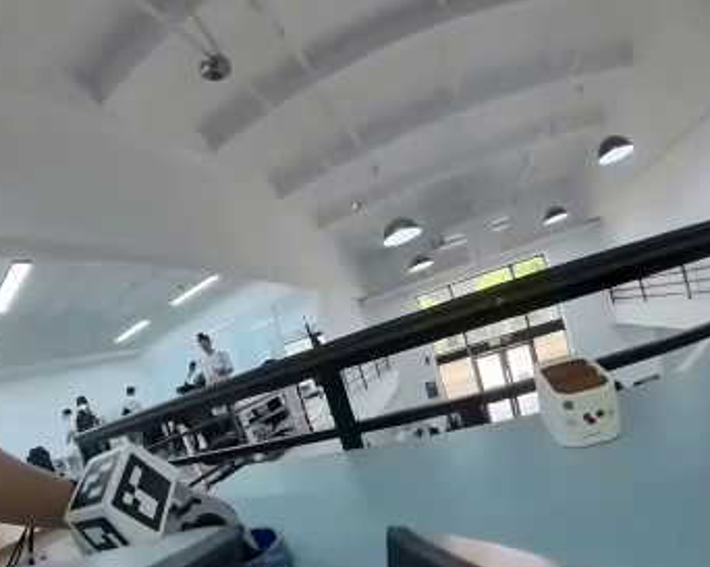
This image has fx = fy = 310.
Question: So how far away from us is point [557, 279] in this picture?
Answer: 64.3 centimetres.

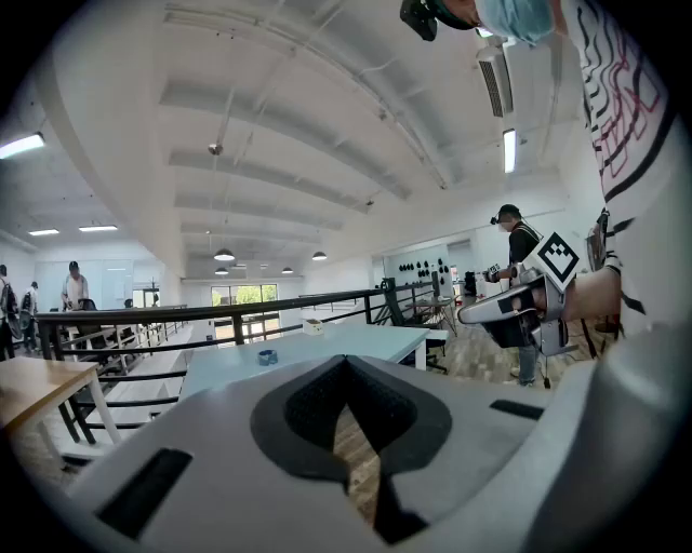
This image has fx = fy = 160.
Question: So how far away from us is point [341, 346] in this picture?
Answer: 84.1 centimetres.

